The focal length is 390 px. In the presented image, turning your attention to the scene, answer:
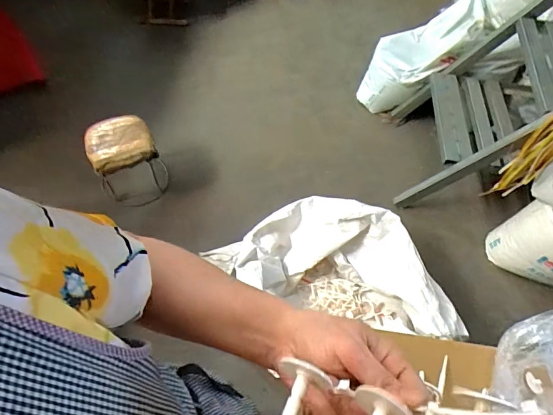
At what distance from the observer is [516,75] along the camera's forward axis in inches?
61.38

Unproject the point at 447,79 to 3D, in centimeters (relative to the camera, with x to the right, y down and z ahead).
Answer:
(67.0, -50.1, 154.2)

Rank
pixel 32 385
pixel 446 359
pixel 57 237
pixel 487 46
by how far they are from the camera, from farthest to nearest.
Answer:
pixel 487 46, pixel 446 359, pixel 57 237, pixel 32 385

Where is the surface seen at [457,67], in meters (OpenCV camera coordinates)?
(0.690, -0.533, 1.501)

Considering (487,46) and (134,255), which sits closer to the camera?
(134,255)

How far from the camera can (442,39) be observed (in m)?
1.63

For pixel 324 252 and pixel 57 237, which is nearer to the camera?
pixel 57 237

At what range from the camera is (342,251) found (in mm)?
1367

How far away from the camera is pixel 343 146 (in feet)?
5.69

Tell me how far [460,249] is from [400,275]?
1.591ft

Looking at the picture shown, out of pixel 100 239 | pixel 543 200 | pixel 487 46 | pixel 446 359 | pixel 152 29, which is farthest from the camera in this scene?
pixel 152 29

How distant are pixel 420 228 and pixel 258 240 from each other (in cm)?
68.8

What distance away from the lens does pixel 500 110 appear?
1656 millimetres

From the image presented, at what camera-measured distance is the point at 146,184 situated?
1542 mm

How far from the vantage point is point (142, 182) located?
5.033 feet

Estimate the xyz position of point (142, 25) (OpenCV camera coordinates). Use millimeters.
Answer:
(-680, -922, 1997)

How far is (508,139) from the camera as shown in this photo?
1.22 m

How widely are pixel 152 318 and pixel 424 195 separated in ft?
4.27

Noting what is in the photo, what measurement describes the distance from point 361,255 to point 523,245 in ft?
1.76

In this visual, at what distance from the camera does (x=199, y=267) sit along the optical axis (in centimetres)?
38.6

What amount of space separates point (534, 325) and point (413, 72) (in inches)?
48.84

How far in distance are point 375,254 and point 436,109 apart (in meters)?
0.68

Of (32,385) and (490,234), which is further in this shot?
(490,234)
